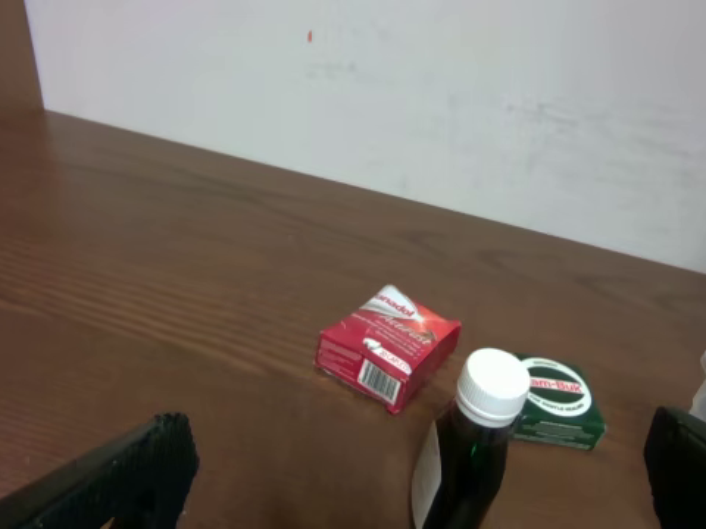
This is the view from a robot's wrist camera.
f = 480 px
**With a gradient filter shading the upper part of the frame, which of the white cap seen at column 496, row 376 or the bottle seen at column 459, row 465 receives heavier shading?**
The white cap.

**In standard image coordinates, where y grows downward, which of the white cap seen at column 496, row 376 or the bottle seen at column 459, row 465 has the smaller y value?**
The white cap.

